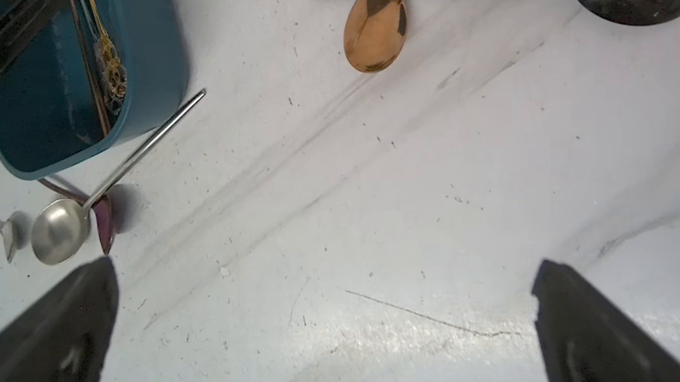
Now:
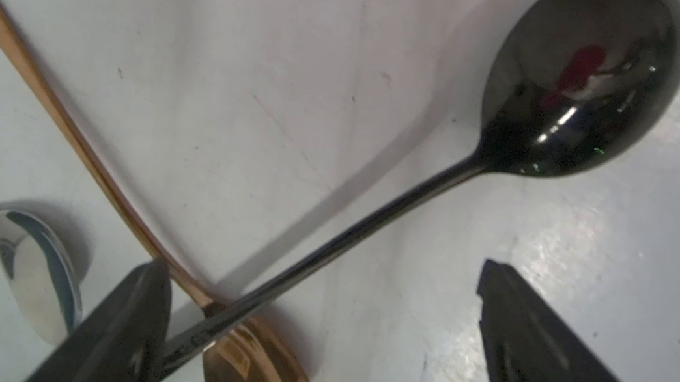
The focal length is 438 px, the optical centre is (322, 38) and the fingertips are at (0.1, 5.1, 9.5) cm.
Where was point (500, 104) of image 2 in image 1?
out of view
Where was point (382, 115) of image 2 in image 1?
out of view
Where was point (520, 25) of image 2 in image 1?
out of view
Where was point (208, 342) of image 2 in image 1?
out of view
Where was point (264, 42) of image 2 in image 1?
out of view
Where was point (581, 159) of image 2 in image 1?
[604, 17]
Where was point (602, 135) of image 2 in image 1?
[615, 15]
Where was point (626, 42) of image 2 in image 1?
out of view
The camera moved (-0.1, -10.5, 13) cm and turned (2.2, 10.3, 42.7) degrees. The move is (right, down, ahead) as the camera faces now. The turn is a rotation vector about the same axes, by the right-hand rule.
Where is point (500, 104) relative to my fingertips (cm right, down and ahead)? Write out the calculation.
Match in image 1: out of view, so can't triangulate
Estimated depth ≈ 10.7 cm
Right of the camera = (x − centre x) × depth ÷ focal length = (500 − 322) × 10.7 ÷ 438 = 4.3 cm
Down from the camera = (y − centre y) × depth ÷ focal length = (104 − 38) × 10.7 ÷ 438 = 1.6 cm
From the fingertips = (right, down, depth) − fingertips = (4.3, 1.6, 10.7) − (0.1, 5.1, 9.5) = (4.2, -3.5, 1.2) cm
If I closed now, would that point be between the fingertips? no
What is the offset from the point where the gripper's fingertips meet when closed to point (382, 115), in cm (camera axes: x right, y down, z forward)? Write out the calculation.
Match in image 1: out of view, so can't triangulate
Estimated depth ≈ 12.3 cm
Right of the camera ≈ 1.7 cm
Down from the camera ≈ 2.0 cm
From the fingertips = (right, down, depth) − fingertips = (1.7, 2.0, 12.3) − (0.1, 5.1, 9.5) = (1.6, -3.1, 2.8) cm
If I closed now, would that point be between the fingertips? no
